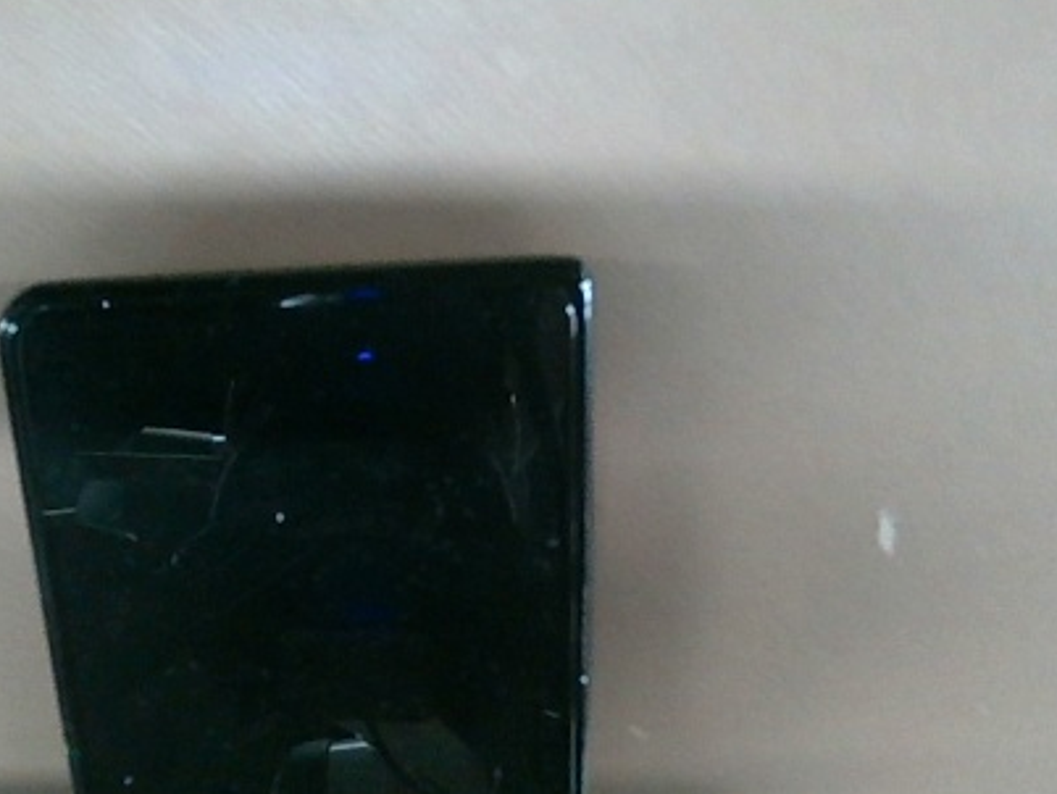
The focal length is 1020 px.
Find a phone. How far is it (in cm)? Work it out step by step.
Location: (306, 482)
Edge pixels: (59, 698), (582, 698)
Size in pixels = 582 − 59 = 523 px
Physical size ≈ 6.8 cm
Depth = focal length × physical size / size in pixels = 1020 × 6.8 / 523 = 13.3 cm
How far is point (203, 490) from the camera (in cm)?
12.2
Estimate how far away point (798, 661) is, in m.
0.146
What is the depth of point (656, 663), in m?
0.146
